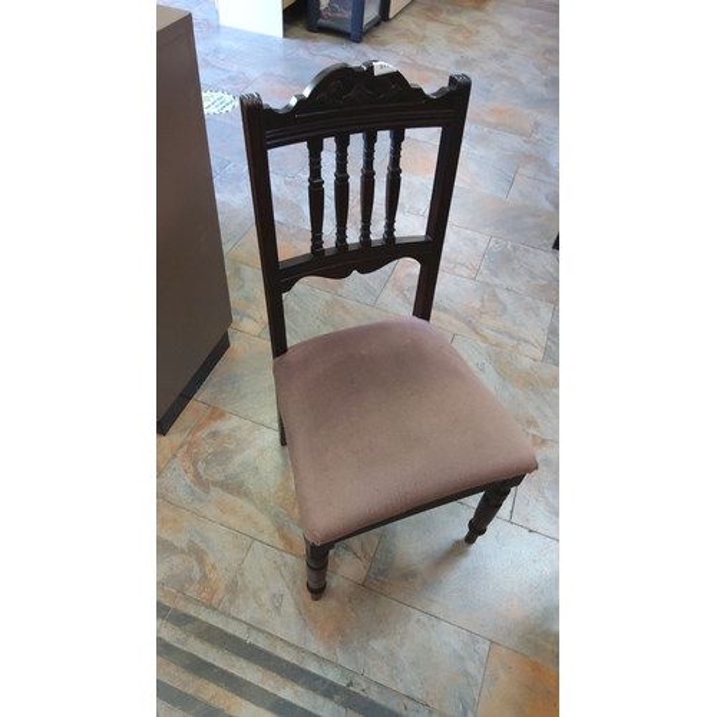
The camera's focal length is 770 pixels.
How far is the seat cushion from me, looking through this camera? (Unit: meters) Tell me briefly. 1.3 m or so.
Report the depth value at pixel (x=197, y=433). (Unit: meters) Tell me briefly. 1.7 m, roughly.
Give the depth of the wooden cabinet relative to the camera. (Unit: meters) Tell me briefly. Close to 1.5 m.
Checking: how far is the vertical spindle at (x=316, y=195) from my camera right now? (Unit: meters) Answer in a sentence. I'd estimate 1.3 m.
From the camera, how far is the chair backrest? (Unit: meters) Tell me briefly. 1.2 m or so.
Find the distance between pixel (x=225, y=456) and the camera. (Unit: meters) Tell me briefly. 1.7 m, roughly.
